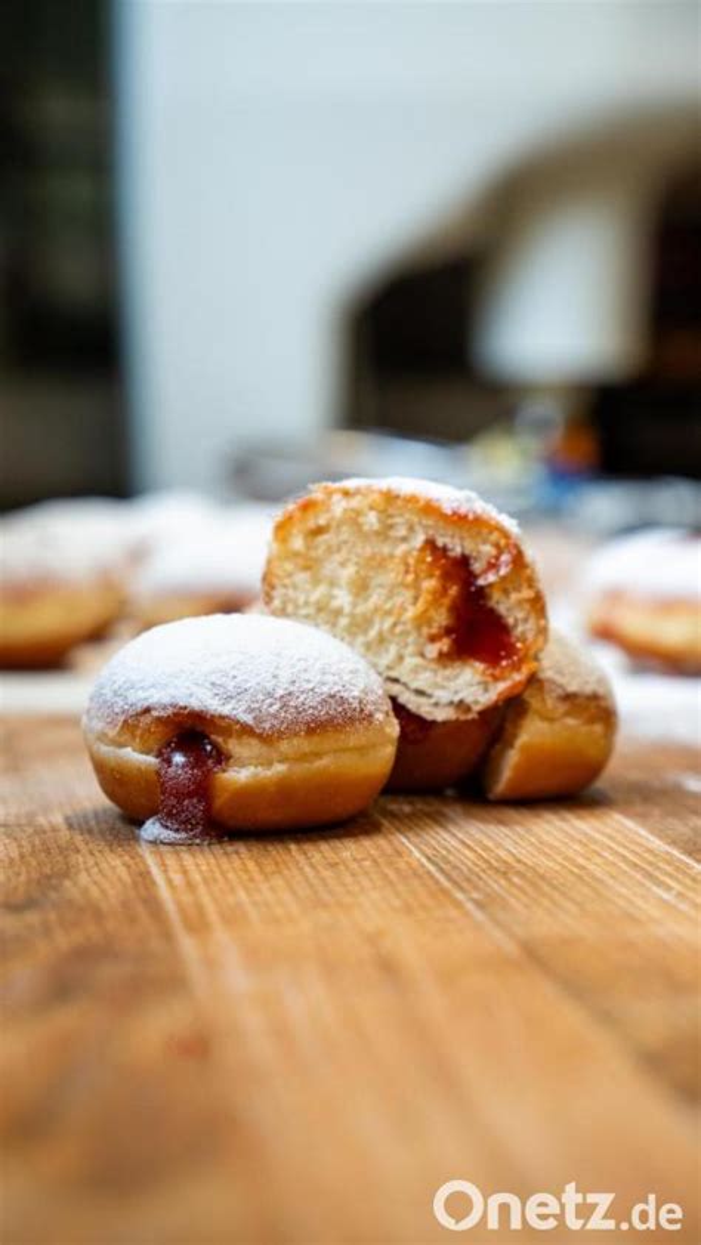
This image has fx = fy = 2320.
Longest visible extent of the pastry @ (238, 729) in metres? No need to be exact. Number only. 0.09
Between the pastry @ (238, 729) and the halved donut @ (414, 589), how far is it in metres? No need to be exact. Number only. 0.08
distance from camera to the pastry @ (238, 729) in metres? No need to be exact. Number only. 0.64
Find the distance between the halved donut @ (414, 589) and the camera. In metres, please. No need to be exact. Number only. 0.68
